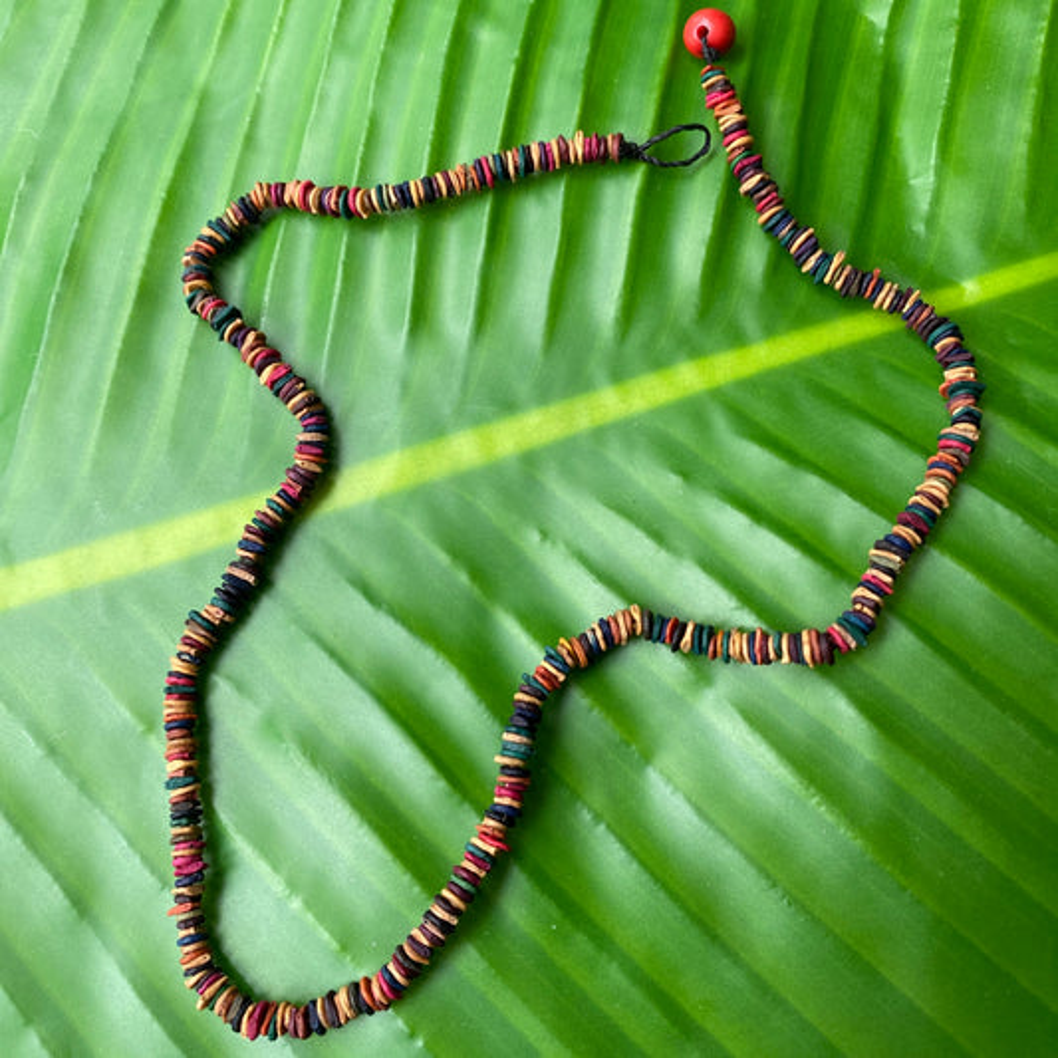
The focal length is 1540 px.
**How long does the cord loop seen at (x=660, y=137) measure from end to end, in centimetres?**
1.5cm

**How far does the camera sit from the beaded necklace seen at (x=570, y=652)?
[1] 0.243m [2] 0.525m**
[1] 0.243m

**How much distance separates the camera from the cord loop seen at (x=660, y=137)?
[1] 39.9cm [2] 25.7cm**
[2] 25.7cm

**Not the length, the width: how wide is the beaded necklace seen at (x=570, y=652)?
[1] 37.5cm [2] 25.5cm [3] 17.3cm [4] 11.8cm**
[4] 11.8cm

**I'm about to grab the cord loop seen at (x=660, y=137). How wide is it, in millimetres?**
6mm

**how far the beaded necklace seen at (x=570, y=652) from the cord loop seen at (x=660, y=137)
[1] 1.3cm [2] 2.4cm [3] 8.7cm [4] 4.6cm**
[3] 8.7cm

